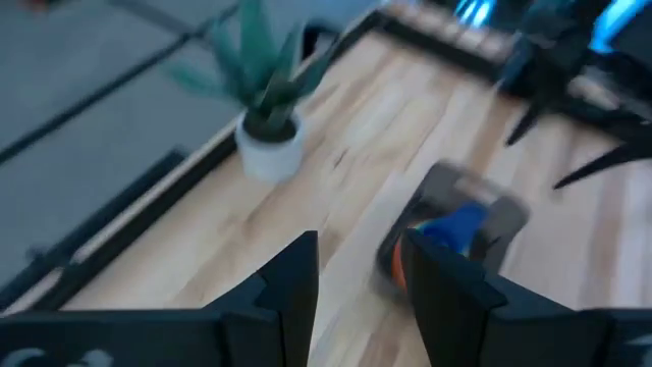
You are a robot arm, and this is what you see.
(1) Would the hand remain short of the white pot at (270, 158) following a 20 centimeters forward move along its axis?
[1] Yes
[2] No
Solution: 1
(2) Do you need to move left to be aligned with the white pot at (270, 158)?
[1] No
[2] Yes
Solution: 2
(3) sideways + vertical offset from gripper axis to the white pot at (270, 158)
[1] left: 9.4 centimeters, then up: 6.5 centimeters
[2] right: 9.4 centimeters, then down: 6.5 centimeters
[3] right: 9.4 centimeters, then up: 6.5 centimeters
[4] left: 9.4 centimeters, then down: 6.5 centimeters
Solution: 4
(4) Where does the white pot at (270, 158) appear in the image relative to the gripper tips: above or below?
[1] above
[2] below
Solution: 1
